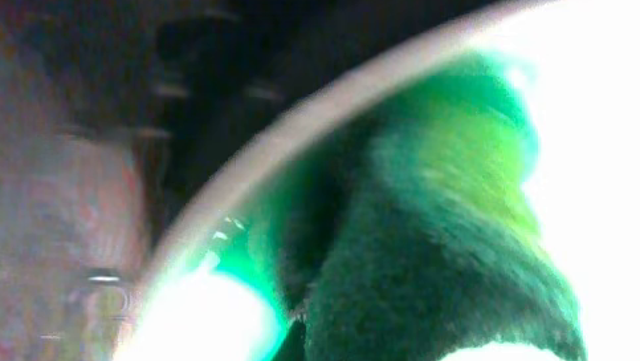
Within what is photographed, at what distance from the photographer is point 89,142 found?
0.261 feet

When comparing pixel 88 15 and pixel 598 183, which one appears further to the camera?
pixel 598 183

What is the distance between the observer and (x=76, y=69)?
0.238 feet

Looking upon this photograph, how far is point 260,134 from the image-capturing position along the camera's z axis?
8.4 cm

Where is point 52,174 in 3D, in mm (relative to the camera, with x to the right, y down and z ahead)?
(-50, -1, 82)

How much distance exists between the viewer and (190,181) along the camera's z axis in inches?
3.43

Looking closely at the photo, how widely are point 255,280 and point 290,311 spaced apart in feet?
0.036

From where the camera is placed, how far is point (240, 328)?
0.107m

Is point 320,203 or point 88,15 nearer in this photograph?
point 88,15

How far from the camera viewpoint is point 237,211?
92 mm

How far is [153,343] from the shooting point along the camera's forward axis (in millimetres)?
110

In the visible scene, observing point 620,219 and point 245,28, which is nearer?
point 245,28

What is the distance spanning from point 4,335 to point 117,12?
0.275ft

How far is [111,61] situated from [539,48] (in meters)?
0.074

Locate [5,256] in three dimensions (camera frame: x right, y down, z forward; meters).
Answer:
(-0.066, 0.016, 0.092)

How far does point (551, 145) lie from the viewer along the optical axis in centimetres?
8.8

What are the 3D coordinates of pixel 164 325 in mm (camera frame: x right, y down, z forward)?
(-38, 36, 107)

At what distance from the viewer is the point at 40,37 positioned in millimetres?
70

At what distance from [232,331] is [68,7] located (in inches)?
3.06

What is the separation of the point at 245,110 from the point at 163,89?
1.4 centimetres
